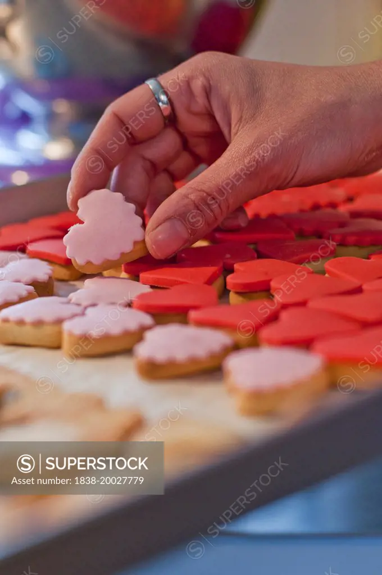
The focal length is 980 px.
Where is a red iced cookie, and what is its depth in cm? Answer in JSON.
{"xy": [304, 327], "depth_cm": 40.5}
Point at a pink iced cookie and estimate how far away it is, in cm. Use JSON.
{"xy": [273, 379], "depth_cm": 36.5}
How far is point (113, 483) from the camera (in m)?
0.33
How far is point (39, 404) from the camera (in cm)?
37.7
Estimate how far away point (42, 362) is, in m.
0.42
